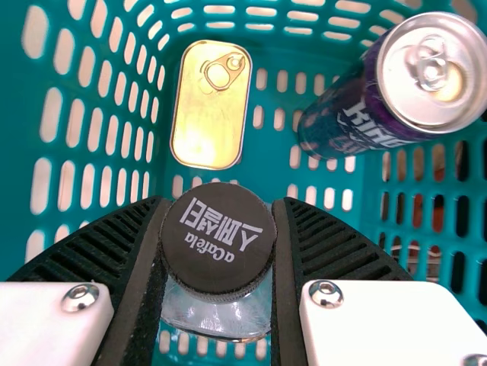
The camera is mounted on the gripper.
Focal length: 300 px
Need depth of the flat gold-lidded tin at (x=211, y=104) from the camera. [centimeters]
Around 23.3 centimeters.
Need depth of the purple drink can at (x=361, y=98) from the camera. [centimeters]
Around 14.6 centimeters.
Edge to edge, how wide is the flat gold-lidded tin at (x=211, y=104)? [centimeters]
Something like 5.6 centimeters.
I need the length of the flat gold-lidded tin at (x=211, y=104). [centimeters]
10.2 centimeters.
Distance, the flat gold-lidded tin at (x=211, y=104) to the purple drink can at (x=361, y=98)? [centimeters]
The distance is about 12.2 centimeters.
